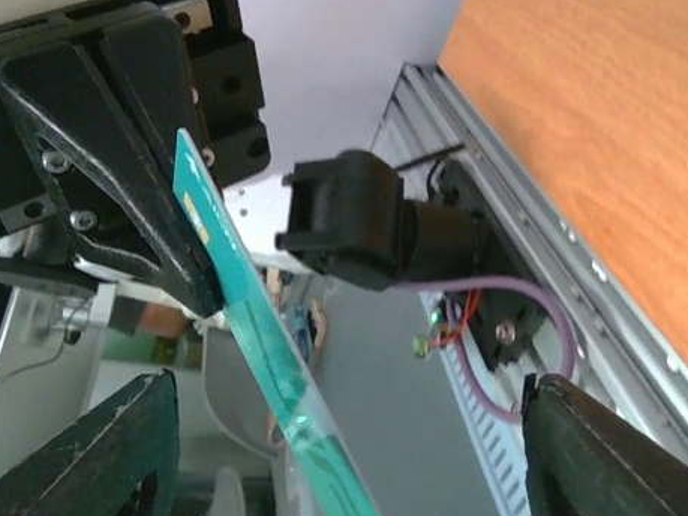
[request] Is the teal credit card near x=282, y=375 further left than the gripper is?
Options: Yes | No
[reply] Yes
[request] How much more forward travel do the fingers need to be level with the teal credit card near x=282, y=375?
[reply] 11 millimetres.
